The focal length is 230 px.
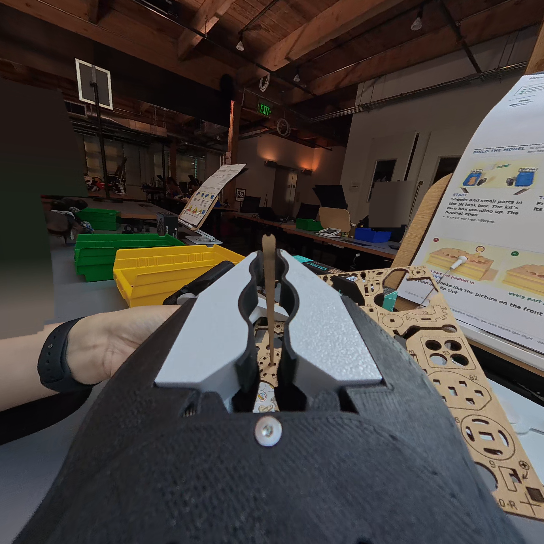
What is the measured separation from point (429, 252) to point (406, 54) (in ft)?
16.133

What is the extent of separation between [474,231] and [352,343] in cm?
35.7

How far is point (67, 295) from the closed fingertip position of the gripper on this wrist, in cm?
64.0

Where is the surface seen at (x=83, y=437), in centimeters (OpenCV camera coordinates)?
(-4.4, 3.8, 5.3)

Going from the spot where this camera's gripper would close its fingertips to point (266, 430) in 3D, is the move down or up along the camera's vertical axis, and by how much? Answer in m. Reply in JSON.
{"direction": "down", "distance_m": 0.050}

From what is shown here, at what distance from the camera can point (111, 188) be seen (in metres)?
3.950

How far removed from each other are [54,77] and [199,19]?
10.021 ft

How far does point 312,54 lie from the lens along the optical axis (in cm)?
396.6

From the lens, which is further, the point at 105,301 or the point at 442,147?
the point at 442,147

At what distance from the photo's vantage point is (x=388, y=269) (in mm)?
227

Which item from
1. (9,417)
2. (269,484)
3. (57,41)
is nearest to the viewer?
(269,484)

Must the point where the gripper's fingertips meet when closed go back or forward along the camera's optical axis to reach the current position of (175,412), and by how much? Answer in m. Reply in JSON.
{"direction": "back", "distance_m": 0.096}

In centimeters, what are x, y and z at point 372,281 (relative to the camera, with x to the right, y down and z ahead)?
(9.7, 0.9, 22.2)

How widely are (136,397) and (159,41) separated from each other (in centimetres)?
576.8

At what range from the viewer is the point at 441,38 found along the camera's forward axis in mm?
3168

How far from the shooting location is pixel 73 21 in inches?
129.34

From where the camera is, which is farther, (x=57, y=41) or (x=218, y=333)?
(x=57, y=41)

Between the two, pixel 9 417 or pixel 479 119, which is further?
pixel 479 119

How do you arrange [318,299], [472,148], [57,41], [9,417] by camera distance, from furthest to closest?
[57,41]
[472,148]
[9,417]
[318,299]

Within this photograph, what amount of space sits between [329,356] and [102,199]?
2795mm

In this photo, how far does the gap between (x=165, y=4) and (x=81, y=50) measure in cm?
166.7

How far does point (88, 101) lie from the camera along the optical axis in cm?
202.8

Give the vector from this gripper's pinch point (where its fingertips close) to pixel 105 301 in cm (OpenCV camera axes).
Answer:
(-39.4, 8.4, 38.9)

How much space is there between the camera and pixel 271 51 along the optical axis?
3.961 metres

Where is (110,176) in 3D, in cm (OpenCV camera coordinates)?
(-290.5, -173.0, 411.7)

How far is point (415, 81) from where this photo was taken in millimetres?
3872

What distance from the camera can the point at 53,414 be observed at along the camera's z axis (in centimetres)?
26.1
